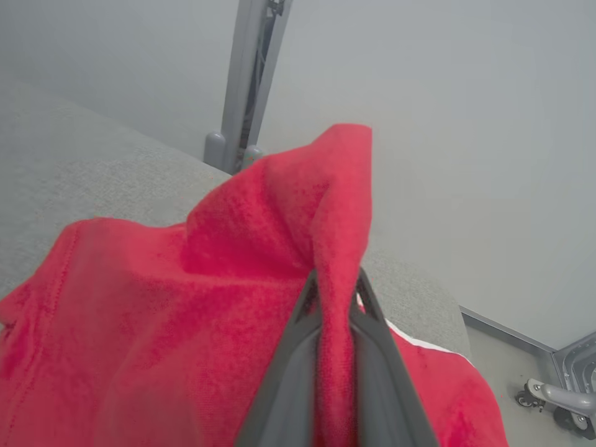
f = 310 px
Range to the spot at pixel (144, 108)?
about 24.1 inches
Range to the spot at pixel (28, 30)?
about 22.2 inches
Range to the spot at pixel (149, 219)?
about 10.7 inches
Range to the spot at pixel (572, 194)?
about 19.5 inches
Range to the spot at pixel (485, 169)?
about 20.4 inches
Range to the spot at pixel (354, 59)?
about 18.8 inches
